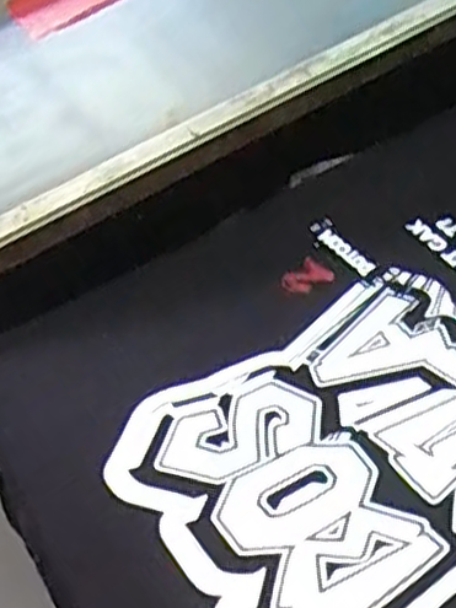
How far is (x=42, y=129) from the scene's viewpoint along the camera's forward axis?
787 mm

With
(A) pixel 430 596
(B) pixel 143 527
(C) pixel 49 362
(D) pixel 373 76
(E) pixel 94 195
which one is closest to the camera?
(A) pixel 430 596

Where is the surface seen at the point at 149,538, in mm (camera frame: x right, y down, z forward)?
(-48, 144, 514)

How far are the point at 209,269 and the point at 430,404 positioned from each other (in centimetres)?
19.4

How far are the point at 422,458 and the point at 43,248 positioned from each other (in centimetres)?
33.6

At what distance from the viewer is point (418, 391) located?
1.835 ft

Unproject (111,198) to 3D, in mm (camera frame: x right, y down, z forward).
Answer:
(-95, -86, 683)

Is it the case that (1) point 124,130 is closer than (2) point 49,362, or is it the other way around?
(2) point 49,362

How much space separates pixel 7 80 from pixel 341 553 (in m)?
0.579

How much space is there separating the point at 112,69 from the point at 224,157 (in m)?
0.185

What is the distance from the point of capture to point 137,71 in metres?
0.811

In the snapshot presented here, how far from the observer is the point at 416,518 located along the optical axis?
1.638 feet

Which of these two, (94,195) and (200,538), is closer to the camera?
(200,538)

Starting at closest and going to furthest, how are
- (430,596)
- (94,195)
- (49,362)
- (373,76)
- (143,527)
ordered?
(430,596) < (143,527) < (49,362) < (94,195) < (373,76)

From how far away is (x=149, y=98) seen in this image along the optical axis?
797 mm

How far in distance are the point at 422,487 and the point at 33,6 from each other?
2.193ft

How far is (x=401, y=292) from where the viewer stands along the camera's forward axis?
0.613 m

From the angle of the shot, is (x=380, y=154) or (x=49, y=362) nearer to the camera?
(x=49, y=362)

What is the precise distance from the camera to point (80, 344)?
60.8 centimetres

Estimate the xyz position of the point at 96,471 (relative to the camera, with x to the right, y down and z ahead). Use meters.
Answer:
(-0.085, 0.108, 0.544)

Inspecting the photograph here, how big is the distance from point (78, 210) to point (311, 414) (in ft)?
0.843

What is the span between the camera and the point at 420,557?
0.485 m

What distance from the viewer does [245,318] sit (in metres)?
0.608
